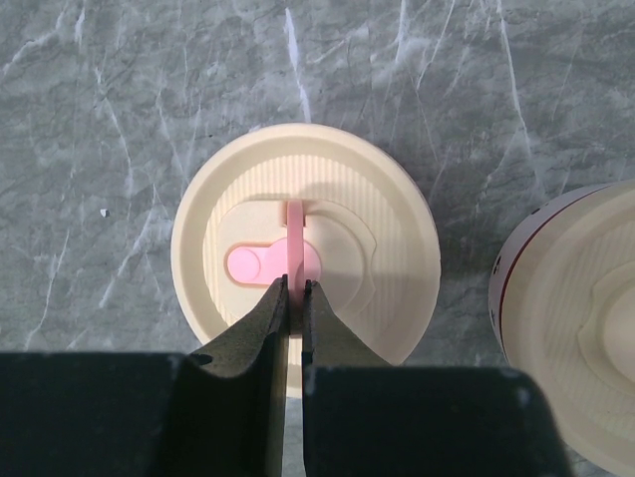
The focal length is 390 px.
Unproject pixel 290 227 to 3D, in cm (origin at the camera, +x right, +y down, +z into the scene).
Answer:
(-1.0, -0.4, 14.3)

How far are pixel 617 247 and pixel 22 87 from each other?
35.1 cm

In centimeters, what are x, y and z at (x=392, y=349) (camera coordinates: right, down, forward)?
(3.0, 4.5, 15.7)

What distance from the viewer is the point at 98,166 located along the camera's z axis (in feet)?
0.845

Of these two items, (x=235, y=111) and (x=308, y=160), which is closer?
(x=308, y=160)

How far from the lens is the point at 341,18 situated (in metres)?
0.212

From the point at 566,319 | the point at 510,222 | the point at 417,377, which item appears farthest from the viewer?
the point at 510,222

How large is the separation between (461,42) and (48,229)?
0.290 metres

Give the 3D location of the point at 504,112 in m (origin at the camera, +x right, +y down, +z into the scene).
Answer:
(0.096, -0.065, 0.199)

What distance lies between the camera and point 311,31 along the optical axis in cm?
21.6

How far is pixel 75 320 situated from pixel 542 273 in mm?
295

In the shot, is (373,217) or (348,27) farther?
(348,27)

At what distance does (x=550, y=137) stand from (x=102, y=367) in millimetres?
221

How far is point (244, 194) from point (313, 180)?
0.031 meters

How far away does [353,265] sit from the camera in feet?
0.516

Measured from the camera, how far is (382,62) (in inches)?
8.25

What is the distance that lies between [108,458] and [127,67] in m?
0.269

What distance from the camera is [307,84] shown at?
0.220 m

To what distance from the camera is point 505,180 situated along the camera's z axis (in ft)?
0.666

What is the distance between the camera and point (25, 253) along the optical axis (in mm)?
281

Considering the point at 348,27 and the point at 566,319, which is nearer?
the point at 566,319

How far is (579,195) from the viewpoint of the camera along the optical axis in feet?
0.544

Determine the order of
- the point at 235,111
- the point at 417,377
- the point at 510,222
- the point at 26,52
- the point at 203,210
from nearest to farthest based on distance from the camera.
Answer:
the point at 417,377, the point at 203,210, the point at 510,222, the point at 235,111, the point at 26,52
